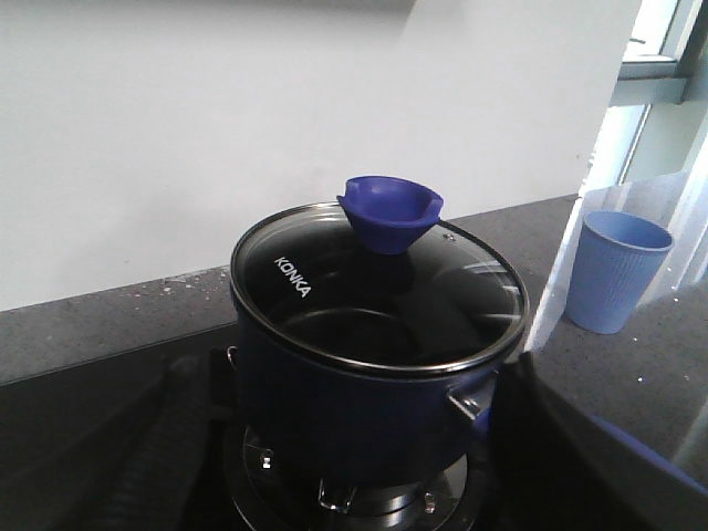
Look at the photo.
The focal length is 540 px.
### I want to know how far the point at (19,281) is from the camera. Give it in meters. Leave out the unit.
0.461

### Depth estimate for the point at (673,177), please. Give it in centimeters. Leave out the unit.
100.1

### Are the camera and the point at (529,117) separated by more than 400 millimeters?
Yes.

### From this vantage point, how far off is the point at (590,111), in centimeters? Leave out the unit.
79.2

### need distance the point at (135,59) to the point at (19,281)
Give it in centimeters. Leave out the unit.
20.9

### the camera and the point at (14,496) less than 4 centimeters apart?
No.

